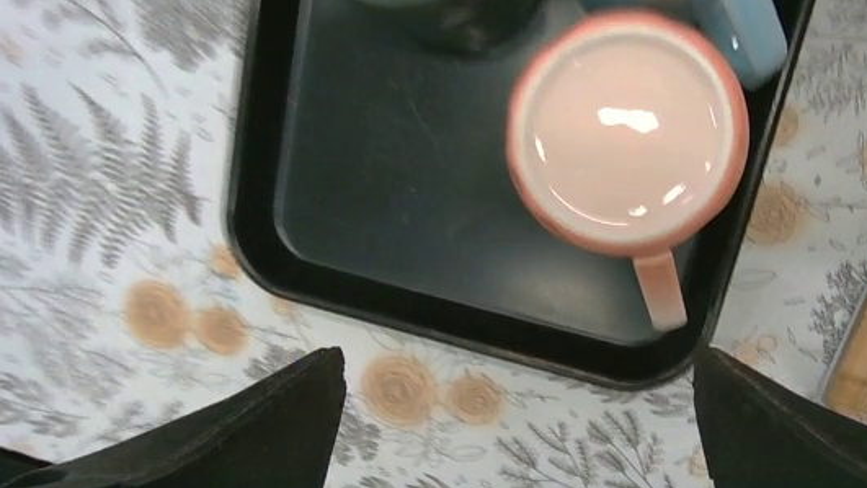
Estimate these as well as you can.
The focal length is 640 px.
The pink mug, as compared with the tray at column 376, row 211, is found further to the right in the image.
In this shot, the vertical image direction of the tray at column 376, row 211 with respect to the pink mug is down.
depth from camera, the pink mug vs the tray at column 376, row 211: closer
